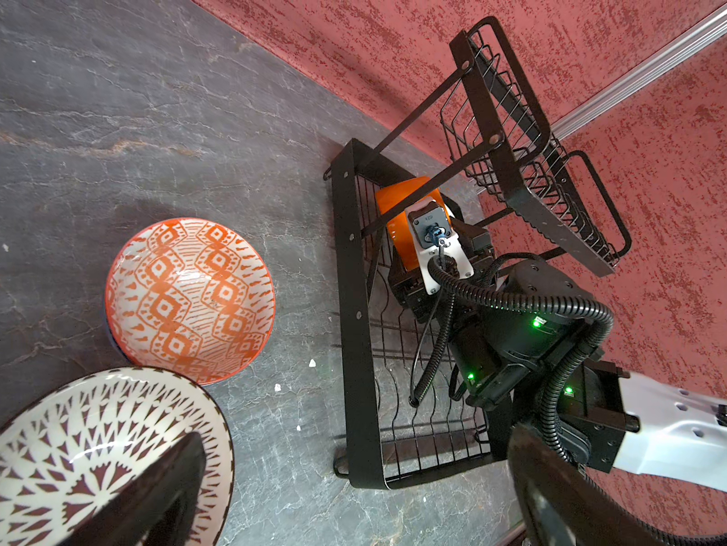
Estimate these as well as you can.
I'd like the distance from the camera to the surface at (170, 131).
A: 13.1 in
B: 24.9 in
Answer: A
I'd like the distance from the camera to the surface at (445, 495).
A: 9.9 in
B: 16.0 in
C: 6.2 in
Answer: B
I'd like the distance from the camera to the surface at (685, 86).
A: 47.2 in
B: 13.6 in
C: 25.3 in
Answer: C
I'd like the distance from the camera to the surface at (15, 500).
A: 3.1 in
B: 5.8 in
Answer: B
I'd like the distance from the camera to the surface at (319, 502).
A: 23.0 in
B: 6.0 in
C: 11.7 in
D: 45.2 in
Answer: C
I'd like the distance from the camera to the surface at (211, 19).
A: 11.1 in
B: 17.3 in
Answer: B
